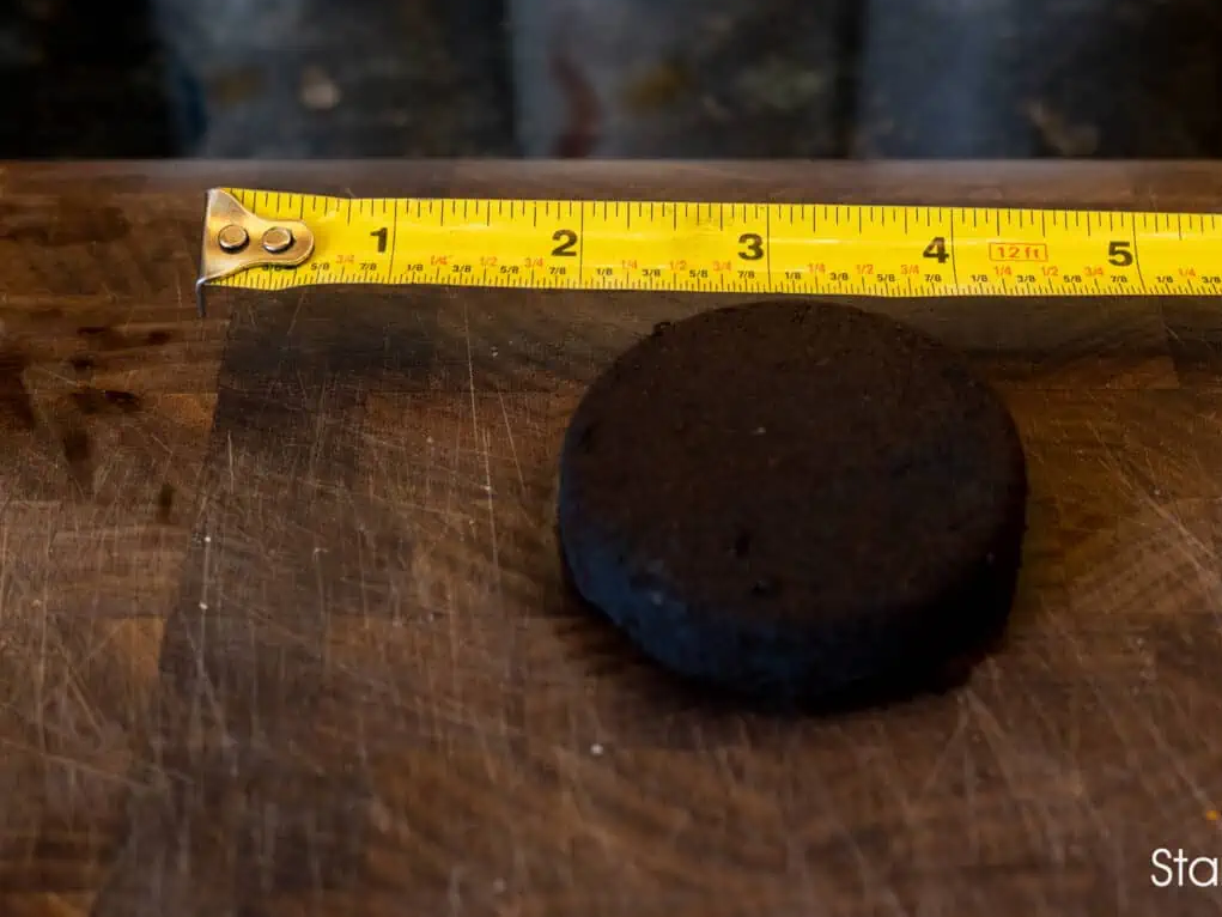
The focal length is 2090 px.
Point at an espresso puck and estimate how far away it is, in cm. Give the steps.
Position in the image: (795, 503)
Endpoints: (561, 472), (1022, 528)
Apparent size = √((1022 − 561)² + (528 − 472)²) = 464 px
Physical size ≈ 5.8 cm
Depth = focal length × physical size / apparent size = 2090 × 5.8 / 464 = 26.1 cm
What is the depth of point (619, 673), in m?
0.265
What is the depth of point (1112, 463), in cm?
28.6
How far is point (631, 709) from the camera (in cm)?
26.1
